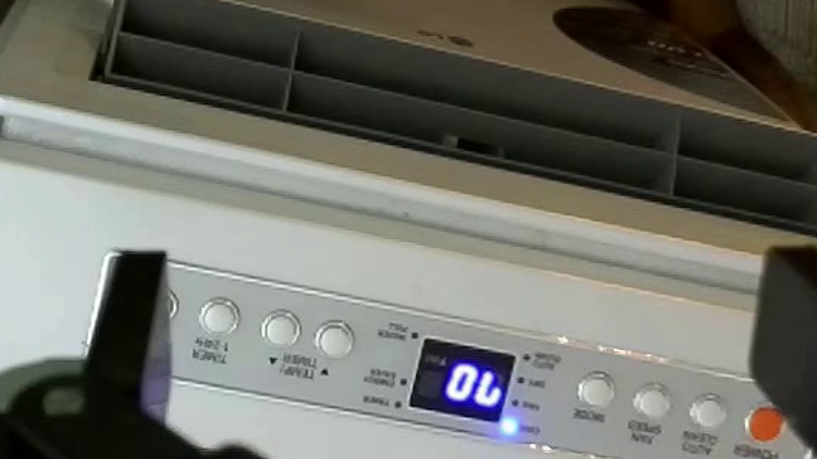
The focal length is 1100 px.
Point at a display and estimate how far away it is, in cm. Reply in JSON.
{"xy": [466, 373], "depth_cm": 45.7}
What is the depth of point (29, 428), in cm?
11.1
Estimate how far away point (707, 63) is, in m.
0.736
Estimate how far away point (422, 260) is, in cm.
45.1
